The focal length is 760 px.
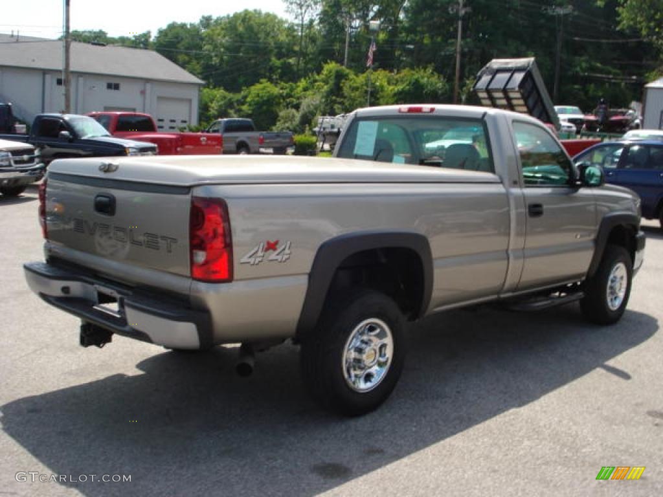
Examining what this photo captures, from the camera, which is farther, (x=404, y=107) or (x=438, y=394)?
(x=404, y=107)

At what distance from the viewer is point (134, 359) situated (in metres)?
5.64

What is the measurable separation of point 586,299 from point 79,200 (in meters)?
4.65

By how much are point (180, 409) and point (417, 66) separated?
64.0 meters

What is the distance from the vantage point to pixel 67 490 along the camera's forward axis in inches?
141

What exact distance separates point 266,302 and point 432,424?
4.52ft

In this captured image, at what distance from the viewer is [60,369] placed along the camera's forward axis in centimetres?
534

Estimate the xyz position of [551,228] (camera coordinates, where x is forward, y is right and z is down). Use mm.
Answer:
(5918, 1721, -155)

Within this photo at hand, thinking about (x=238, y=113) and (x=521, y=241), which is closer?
(x=521, y=241)

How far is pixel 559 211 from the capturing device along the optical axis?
6020 mm

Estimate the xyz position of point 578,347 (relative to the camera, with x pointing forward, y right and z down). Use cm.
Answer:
(641, 209, 84)

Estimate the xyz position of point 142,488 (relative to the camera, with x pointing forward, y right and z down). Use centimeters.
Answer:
(359, -90, 114)

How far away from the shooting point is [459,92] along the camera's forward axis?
176 ft

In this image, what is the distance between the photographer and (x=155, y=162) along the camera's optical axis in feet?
14.0

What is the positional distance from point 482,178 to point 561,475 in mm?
2173

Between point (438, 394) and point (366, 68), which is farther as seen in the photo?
point (366, 68)

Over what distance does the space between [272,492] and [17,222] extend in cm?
1017

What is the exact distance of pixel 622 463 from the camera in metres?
4.15

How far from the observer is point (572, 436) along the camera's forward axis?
4.48m

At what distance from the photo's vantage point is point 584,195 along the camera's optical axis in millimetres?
6391

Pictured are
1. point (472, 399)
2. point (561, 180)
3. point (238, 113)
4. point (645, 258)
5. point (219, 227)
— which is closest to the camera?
point (219, 227)

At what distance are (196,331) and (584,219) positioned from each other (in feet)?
12.8

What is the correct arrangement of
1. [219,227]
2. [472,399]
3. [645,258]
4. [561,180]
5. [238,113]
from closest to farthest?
[219,227] < [472,399] < [561,180] < [645,258] < [238,113]
